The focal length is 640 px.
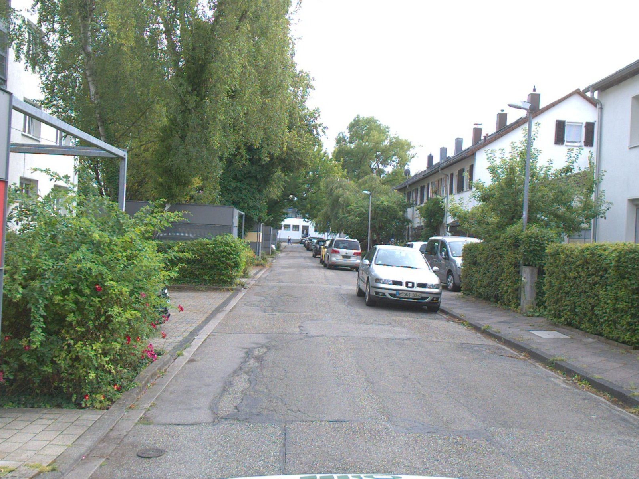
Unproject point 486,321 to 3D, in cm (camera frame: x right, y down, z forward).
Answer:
(329, 154, 1276)

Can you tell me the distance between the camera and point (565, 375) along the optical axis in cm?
818

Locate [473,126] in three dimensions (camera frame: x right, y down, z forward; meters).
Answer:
(11.25, -7.87, 46.96)

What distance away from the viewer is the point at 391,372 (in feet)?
25.0

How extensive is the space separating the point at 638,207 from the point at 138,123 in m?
14.6

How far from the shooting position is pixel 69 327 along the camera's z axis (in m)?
5.99

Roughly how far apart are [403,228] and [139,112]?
93.1 feet

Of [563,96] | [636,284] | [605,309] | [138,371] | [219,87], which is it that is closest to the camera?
[138,371]

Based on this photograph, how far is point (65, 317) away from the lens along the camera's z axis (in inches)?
234

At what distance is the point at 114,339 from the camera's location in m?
5.91

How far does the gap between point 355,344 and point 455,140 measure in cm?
4551

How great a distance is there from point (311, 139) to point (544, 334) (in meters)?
24.0

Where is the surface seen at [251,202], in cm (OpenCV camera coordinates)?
(-353, -185, 3334)

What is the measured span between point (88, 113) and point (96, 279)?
50.0 feet

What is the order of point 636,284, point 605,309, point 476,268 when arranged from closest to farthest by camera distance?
1. point 636,284
2. point 605,309
3. point 476,268

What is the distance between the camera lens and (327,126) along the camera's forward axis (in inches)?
1395

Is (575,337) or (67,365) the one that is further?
(575,337)

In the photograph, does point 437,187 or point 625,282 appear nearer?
point 625,282

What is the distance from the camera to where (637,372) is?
26.3 ft

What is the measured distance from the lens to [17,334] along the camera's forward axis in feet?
22.1

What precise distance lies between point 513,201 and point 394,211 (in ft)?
96.1

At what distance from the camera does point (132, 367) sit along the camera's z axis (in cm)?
723
